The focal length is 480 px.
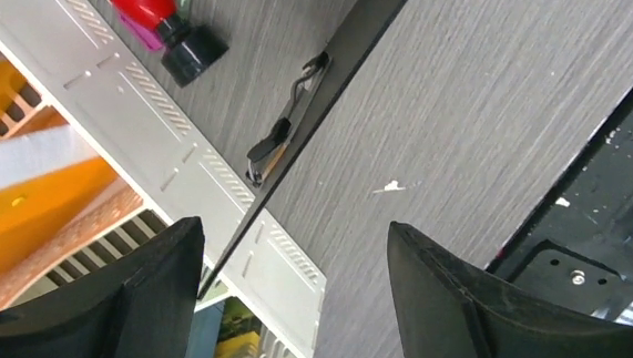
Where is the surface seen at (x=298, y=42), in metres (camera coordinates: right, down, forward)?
(-0.012, -0.089, 0.311)

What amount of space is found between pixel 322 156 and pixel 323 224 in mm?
63

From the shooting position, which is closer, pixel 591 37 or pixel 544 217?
pixel 591 37

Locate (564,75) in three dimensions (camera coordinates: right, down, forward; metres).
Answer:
(0.154, -0.064, 0.300)

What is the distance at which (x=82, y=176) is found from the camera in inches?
11.91

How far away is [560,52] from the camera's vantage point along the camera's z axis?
0.293 m

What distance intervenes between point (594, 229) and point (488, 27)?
0.174 m

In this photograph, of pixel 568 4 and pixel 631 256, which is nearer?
pixel 568 4

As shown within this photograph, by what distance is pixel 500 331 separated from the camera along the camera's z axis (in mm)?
67

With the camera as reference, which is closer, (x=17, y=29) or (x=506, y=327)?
(x=506, y=327)

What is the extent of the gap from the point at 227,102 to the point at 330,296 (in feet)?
0.647

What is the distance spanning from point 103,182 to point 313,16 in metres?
0.199

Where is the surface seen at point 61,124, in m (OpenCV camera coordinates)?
(-0.154, -0.033, 0.281)

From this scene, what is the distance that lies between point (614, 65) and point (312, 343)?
0.271 metres

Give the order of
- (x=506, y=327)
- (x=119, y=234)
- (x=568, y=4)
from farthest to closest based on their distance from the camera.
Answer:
(x=119, y=234) → (x=568, y=4) → (x=506, y=327)

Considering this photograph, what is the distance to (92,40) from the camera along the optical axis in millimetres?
303

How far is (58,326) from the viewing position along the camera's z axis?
0.211ft

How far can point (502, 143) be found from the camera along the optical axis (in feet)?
1.081

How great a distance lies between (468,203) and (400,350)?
175 mm

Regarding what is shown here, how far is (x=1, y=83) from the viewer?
31.9 cm

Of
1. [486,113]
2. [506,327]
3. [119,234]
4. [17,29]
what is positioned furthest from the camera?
[119,234]

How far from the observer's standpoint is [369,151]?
1.137ft

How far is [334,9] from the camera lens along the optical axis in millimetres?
297
